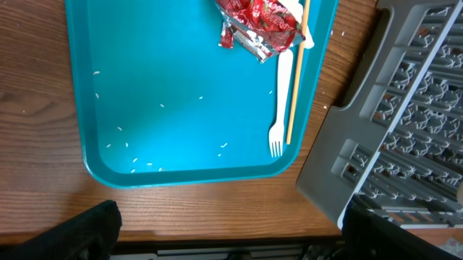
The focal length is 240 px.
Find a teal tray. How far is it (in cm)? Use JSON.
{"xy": [143, 40], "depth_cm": 25.6}
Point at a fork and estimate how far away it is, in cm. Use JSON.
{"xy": [277, 134], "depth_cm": 36.1}
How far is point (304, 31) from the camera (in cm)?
30.5
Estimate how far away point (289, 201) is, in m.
0.446
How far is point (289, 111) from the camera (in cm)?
35.5
